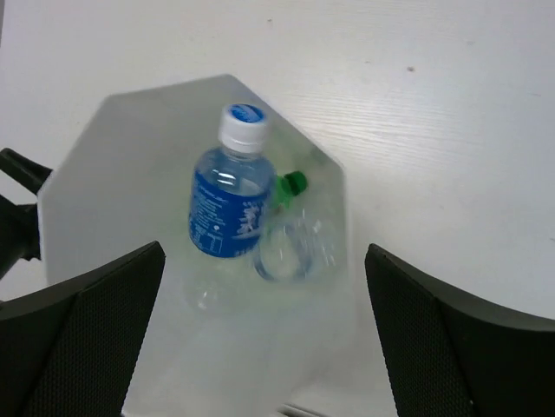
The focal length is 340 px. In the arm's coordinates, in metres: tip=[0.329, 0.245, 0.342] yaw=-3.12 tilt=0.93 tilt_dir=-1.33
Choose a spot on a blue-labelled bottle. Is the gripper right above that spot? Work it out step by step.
Blue-labelled bottle: at (234, 177)
Spot straight below the gripper: (339, 229)
Offset right in the picture ≈ -0.055 m
Offset up in the picture ≈ 0.045 m
Picture right, in the arm's axes = (cos(yaw), sin(yaw)) = (cos(-3.12), sin(-3.12)) = (-1.000, -0.022)
Picture up, in the arm's axes = (-sin(yaw), cos(yaw)) = (0.022, -1.000)
Move = offset right × picture right + offset up × picture up = -0.055 × (-1.000, -0.022) + 0.045 × (0.022, -1.000) = (0.056, -0.044) m
Goal = tip + move = (0.329, 0.245) + (0.056, -0.044) = (0.385, 0.201) m
Distance to move = √(0.056² + (-0.044)²) = 0.071 m
Lined up (within 0.02 m)? 0.071 ≥ 0.02, so no
